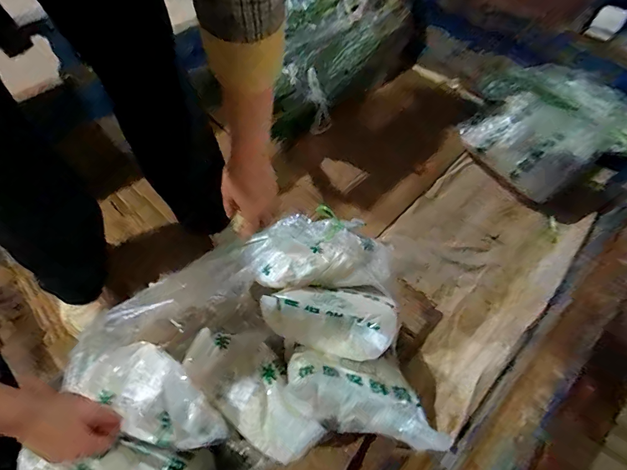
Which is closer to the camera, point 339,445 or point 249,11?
point 249,11

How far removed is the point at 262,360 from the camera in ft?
1.94

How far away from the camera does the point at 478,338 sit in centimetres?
77.6

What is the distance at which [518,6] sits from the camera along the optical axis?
3.570 ft

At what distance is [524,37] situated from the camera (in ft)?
3.57

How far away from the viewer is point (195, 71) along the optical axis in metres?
0.52

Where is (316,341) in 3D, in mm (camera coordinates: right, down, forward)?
(3, 177, 607)

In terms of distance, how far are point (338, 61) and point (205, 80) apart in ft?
2.31

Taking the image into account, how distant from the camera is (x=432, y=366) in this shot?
77.2cm

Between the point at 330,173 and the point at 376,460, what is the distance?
0.69 metres

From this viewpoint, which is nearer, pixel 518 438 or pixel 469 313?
pixel 518 438

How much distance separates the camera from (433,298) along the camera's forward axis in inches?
33.25

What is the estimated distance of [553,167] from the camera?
0.99 m

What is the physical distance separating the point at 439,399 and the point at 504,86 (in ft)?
2.86

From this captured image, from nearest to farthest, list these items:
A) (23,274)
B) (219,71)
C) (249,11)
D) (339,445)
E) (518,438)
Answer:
(249,11) < (219,71) < (518,438) < (339,445) < (23,274)

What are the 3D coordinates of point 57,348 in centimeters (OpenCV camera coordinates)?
(-52.6, 23.4, 69.6)

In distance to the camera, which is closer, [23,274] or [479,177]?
[23,274]

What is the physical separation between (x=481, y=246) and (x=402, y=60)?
2.359 ft

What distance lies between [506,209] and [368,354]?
69.4 cm

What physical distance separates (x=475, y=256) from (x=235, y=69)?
776 millimetres

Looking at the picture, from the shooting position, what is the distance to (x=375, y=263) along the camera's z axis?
69.7 cm

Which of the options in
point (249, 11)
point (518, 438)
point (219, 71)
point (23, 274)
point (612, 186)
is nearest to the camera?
point (249, 11)

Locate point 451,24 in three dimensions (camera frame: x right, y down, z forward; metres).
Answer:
(0.431, -0.668, 1.208)
